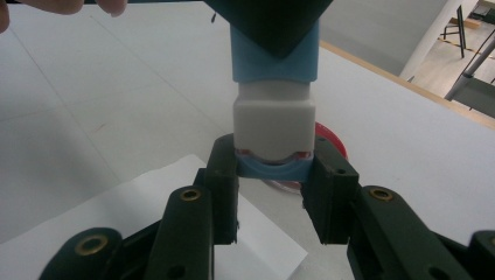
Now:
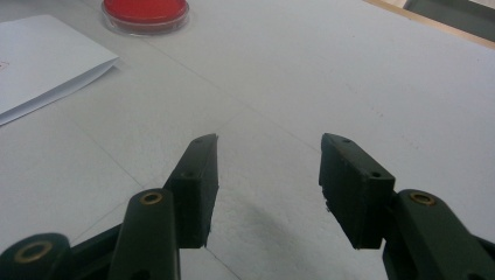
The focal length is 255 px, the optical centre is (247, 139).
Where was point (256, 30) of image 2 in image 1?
[420, 186]
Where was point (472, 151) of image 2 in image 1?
out of view
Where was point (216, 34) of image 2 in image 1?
hidden
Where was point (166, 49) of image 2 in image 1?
hidden
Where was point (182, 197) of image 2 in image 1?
on the gripper
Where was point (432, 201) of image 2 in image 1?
on the gripper
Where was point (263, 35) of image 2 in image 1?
[431, 195]
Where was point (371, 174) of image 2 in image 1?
on the gripper
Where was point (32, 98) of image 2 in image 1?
out of view
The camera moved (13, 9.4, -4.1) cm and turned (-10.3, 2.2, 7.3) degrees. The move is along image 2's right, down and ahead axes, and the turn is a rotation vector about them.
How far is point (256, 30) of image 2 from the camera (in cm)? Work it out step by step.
Match in image 1: (420, 186)
Lens distortion: small
With the camera's turn undone = (420, 186) rotated by (10.3, -2.2, -7.3) degrees = (406, 118)
Disparity in x = 406 - 256 = 150 px
Pixels from centre = 406 - 247 = 159 px
Depth = (focal length * move right - pixels from centre * move ahead) / disparity = (255 * 13 - 159 * (-4.1)) / 150 = (3315 - (-651.9)) / 150 = 3966.9 / 150 = 26.4 cm
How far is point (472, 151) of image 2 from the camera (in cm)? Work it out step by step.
Match in image 1: out of view, so can't triangulate
Depth: about 18.8 cm
